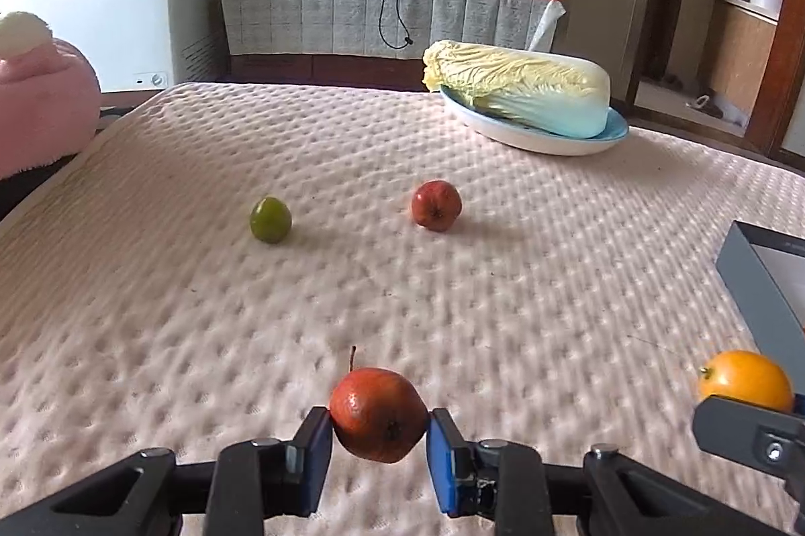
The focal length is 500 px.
Input: After a horizontal flip of the image, would the red apple sit on the right side of the napa cabbage?
Output: yes
Input: If the napa cabbage and the green fruit at (x=269, y=220) swapped places, on which side of the green fruit at (x=269, y=220) would the napa cabbage then be in the image, left or right?
Output: left
Input: With image rows numbered from the top starting at zero, is the row number of the green fruit at (x=269, y=220) larger than that of the napa cabbage?
Output: yes
Input: Pulling the green fruit at (x=269, y=220) toward the side edge of the photo it's closest to: right or left?
Output: left
